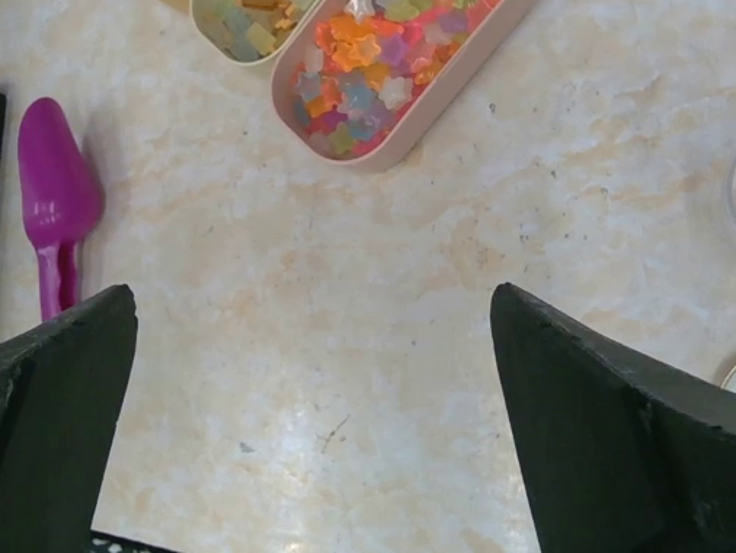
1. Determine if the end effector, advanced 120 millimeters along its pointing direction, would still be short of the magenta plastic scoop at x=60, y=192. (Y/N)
Y.
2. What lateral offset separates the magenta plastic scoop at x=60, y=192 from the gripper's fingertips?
Close to 0.203 meters left.
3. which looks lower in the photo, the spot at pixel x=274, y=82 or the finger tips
The finger tips are lower in the photo.
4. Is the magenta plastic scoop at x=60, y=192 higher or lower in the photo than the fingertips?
In the photo, the magenta plastic scoop at x=60, y=192 appears higher than the fingertips.
